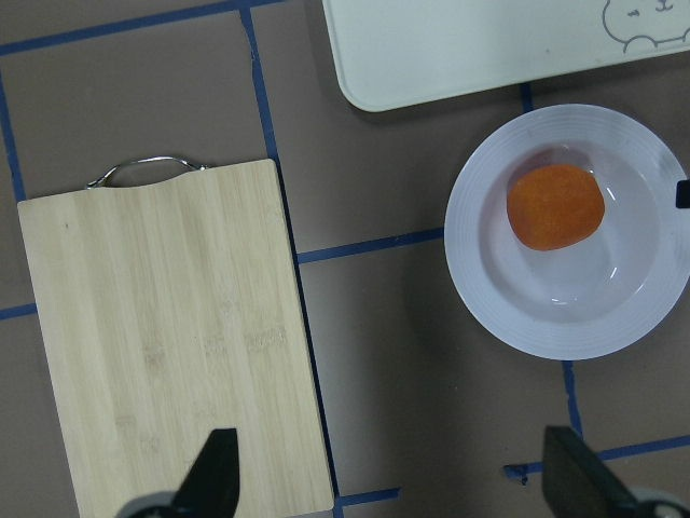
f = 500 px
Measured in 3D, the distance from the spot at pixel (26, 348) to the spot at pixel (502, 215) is 46.8cm.
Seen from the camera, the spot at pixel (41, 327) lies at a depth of 46.7cm.
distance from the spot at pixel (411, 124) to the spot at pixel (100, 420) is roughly 40.3cm
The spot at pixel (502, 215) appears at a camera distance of 46.0cm.
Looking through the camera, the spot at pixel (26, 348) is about 47.7cm away.
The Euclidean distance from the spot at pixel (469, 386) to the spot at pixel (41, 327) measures 40.8cm.
